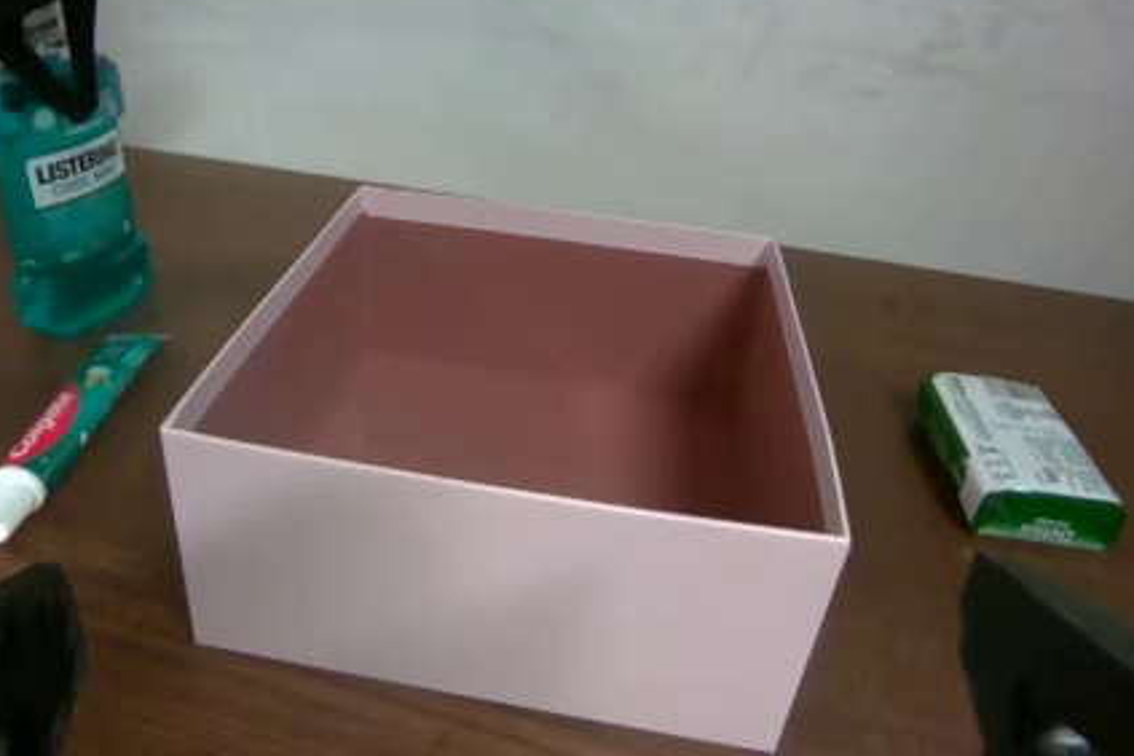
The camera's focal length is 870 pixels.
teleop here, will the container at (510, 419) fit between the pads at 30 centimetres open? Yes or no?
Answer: yes
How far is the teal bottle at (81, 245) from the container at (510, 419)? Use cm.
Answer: Somewhere around 23.4 centimetres.
